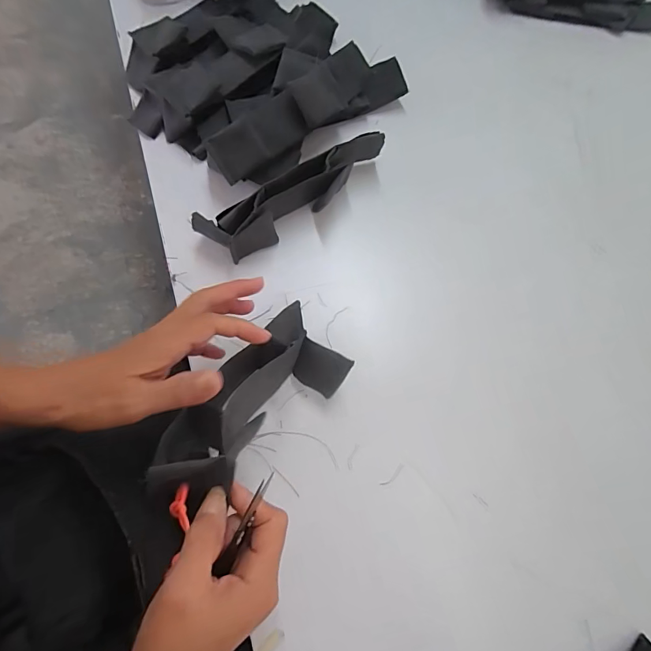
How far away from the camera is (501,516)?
1.103 feet

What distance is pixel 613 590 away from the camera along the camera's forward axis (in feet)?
1.074

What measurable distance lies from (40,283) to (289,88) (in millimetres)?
1267

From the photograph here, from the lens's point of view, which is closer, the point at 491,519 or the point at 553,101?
the point at 491,519

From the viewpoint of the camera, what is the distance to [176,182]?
1.402 feet

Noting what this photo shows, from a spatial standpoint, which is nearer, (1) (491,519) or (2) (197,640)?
(2) (197,640)

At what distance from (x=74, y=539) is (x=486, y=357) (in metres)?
0.364

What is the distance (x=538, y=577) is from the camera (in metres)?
0.325

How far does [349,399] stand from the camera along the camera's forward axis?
1.205 ft

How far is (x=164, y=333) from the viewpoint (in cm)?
26.3

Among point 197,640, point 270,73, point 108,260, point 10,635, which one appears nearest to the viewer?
point 197,640

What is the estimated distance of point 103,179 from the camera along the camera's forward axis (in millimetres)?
1378

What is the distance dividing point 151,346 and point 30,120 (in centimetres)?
181.4

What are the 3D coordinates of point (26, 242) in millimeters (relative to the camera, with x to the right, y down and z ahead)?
(-977, -273, 1324)

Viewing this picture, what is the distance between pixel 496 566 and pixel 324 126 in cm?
45.9

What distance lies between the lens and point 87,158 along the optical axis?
4.715 feet

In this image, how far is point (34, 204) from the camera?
4.439ft

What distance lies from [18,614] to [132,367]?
0.173 meters

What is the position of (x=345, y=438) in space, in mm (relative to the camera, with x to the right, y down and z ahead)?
(18, 99, 355)

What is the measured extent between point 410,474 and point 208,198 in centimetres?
33.8

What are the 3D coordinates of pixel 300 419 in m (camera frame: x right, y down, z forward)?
(-0.022, 0.083, 0.359)

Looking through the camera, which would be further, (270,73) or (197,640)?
(270,73)

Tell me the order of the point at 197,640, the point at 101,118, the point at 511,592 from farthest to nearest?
the point at 101,118
the point at 511,592
the point at 197,640
